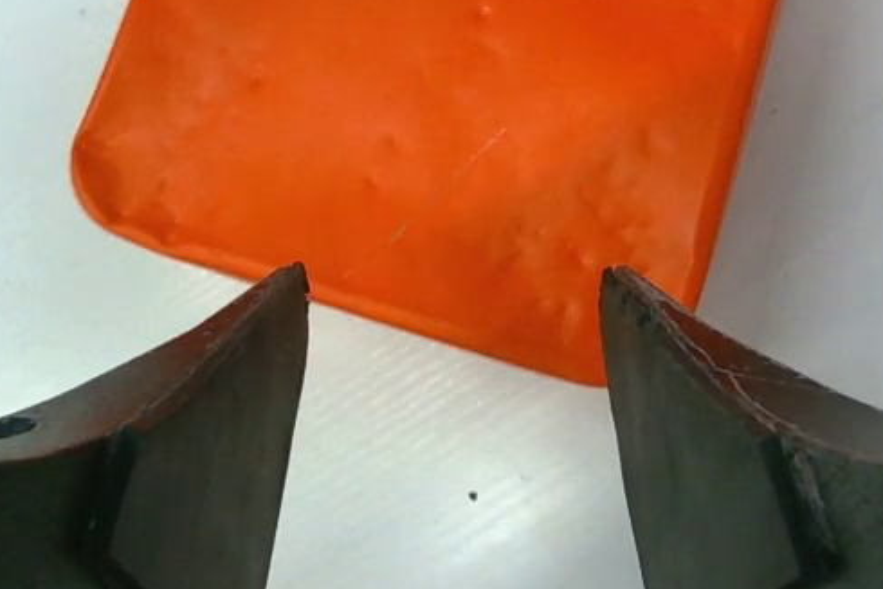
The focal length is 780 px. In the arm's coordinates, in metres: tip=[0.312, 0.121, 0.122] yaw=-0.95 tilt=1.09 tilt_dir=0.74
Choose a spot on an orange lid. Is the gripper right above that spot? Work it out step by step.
Orange lid: at (427, 83)
Spot straight below the gripper: (495, 296)
Offset right in the picture ≈ -0.018 m
Offset up in the picture ≈ 0.058 m
Picture right, in the arm's axes = (cos(yaw), sin(yaw)) = (cos(-0.95), sin(-0.95)) = (0.582, -0.813)
Picture up, in the arm's axes = (-sin(yaw), cos(yaw)) = (0.813, 0.582)
Move = offset right × picture right + offset up × picture up = -0.018 × (0.582, -0.813) + 0.058 × (0.813, 0.582) = (0.037, 0.048) m
Goal = tip + move = (0.312, 0.121) + (0.037, 0.048) = (0.349, 0.169) m
Length of the move = √(0.037² + 0.048²) = 0.061 m
Lined up (within 0.02 m)? 0.061 ≥ 0.02, so no
